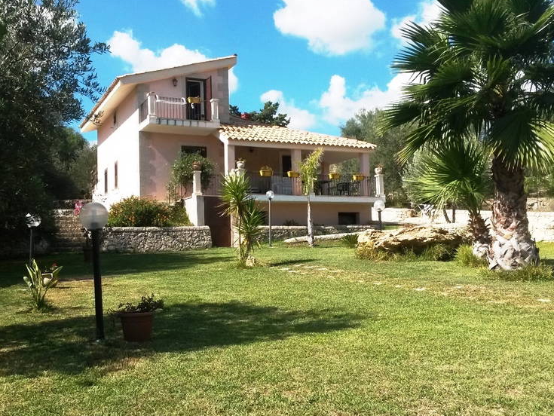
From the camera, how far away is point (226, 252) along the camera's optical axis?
1708cm

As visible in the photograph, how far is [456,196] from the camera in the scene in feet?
35.5

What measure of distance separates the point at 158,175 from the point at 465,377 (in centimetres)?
1914

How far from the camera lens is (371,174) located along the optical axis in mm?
37898

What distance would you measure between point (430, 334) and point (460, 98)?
5.10 meters

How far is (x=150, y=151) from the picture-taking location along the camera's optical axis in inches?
857

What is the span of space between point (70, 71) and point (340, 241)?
12.7m

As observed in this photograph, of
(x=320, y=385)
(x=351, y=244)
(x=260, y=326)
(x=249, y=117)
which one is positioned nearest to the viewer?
(x=320, y=385)

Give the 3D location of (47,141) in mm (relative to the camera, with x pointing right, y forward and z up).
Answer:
(-4140, 9344, 1205)

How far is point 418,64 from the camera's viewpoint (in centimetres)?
981

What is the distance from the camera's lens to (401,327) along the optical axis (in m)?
5.83

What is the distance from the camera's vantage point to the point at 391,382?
3934 mm

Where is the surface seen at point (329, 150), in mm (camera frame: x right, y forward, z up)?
(2313, 22773, 2530)

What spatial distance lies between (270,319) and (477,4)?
6.40 m

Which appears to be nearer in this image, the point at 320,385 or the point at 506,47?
the point at 320,385

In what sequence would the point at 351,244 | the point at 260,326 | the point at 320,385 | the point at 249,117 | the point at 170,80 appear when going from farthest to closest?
the point at 249,117 → the point at 170,80 → the point at 351,244 → the point at 260,326 → the point at 320,385

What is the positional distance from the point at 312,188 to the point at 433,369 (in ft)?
46.7

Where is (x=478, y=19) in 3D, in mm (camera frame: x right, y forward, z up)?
(3407, 8813, 3197)

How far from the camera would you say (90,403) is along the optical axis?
3.65 metres

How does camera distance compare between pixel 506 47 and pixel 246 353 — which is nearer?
pixel 246 353

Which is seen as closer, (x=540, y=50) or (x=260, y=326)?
(x=260, y=326)

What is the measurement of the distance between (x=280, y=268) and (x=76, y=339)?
6.67 m

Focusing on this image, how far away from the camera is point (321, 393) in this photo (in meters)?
3.74
